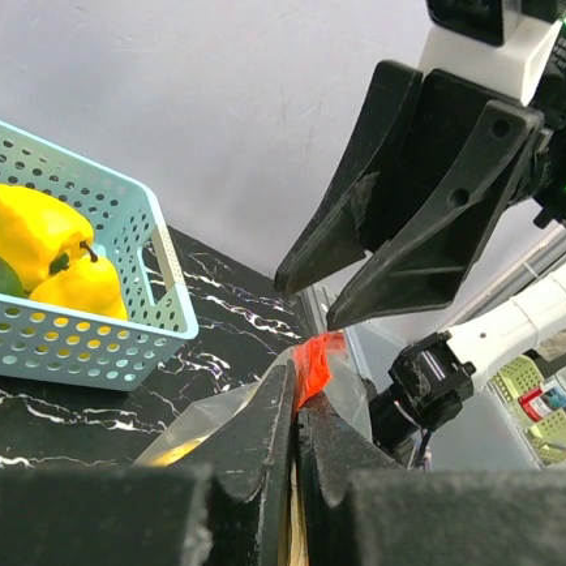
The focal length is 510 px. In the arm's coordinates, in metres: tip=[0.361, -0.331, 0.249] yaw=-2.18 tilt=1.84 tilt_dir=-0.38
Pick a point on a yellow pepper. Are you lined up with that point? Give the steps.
Yellow pepper: pixel (24, 224)
Where the gripper would land if lowered straight down: below the picture
Error right in the picture ~ -0.139 m
Error up in the picture ~ 0.250 m
Picture right, in the arm's axes = (cos(yaw), sin(yaw)) = (cos(-2.18), sin(-2.18)) = (-0.572, -0.820)
Picture up, in the arm's axes = (-sin(yaw), cos(yaw)) = (0.820, -0.572)
Move = error right * picture right + error up * picture up = -0.139 * (-0.572, -0.820) + 0.250 * (0.820, -0.572) = (0.285, -0.029) m
New position = tip + move = (0.361, -0.331) + (0.285, -0.029) = (0.646, -0.360) m
Length of the move = sqrt(0.285**2 + (-0.029)**2) = 0.286 m
Lined up (within 0.02 m)? 0.286 >= 0.02, so no
